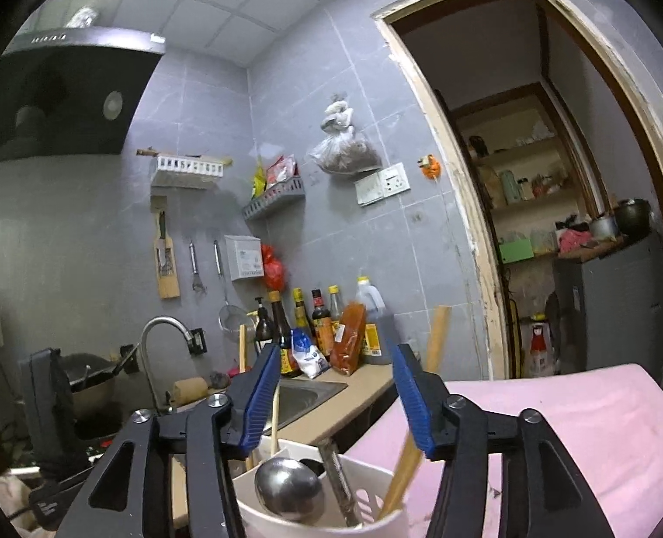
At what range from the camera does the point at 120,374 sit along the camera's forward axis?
0.53 m

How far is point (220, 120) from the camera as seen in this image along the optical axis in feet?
3.32

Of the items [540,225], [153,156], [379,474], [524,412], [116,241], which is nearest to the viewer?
[524,412]

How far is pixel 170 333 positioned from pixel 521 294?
200.7cm

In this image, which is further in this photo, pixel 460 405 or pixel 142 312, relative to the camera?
pixel 142 312

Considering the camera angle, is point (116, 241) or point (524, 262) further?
point (524, 262)

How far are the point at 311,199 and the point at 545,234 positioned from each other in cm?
161.0

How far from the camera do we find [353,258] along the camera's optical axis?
854mm

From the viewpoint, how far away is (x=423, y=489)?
0.670ft

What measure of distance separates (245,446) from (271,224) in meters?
1.08

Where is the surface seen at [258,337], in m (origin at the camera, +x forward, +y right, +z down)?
(0.841, -0.239, 0.223)

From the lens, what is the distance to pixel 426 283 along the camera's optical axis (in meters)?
0.71

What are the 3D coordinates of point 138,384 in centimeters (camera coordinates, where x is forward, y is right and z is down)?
(56.6, -55.0, 32.1)

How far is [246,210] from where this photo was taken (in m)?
1.01

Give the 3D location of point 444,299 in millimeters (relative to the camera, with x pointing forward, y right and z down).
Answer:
(683, 306, 81)

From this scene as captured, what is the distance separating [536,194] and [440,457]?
2.04 metres

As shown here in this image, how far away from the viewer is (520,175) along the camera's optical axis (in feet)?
4.96

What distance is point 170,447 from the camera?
2.45 inches

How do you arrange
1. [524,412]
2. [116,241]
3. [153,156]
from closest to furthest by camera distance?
[524,412]
[116,241]
[153,156]

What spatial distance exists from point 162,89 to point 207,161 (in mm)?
505

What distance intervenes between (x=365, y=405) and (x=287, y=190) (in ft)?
2.33

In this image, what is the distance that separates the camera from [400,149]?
0.72 metres

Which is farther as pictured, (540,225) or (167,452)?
(540,225)
